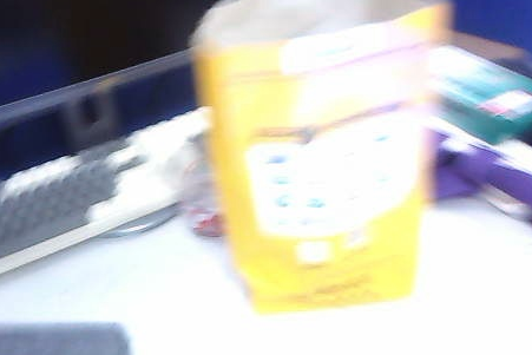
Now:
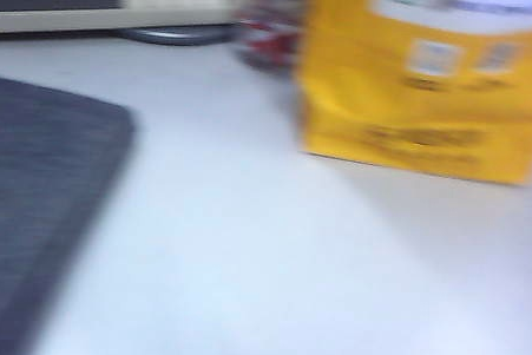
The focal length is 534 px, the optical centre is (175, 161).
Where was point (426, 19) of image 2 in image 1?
[299, 231]
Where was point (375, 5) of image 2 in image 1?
[263, 230]
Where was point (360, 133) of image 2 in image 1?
[287, 299]
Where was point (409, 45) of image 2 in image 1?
[295, 248]
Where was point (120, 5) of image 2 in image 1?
[90, 219]
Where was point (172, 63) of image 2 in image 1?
[141, 253]
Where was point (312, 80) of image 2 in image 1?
[242, 268]
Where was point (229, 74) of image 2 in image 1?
[186, 252]
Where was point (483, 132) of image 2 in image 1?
[368, 274]
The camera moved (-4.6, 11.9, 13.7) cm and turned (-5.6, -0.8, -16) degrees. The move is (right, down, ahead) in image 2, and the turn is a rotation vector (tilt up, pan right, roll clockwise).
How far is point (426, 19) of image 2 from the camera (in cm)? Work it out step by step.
Same point in image 1: (299, 231)
Lens distortion: small
With the camera's turn undone = (299, 231) rotated by (5.6, 0.8, 16) degrees = (289, 211)
Disparity in y = 211 - 19 = 192 px
Pixels from centre = 211 - 161 = 50 px
Depth = (focal length · move down - pixels from centre · move ahead) / disparity = (534 · 11.9 - 50 · 13.7) / 192 = (6354.6 - 685) / 192 = 5669.6 / 192 = 29.5 cm
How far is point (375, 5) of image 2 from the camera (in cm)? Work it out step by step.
Same point in image 1: (263, 230)
Lens distortion: small
With the camera's turn undone = (263, 230) rotated by (5.6, 0.8, 16) degrees = (255, 201)
Disparity in y = 201 - 5 = 196 px
Pixels from centre = 201 - 161 = 40 px
Depth = (focal length · move down - pixels from centre · move ahead) / disparity = (534 · 11.9 - 40 · 13.7) / 196 = (6354.6 - 548) / 196 = 5806.6 / 196 = 29.6 cm
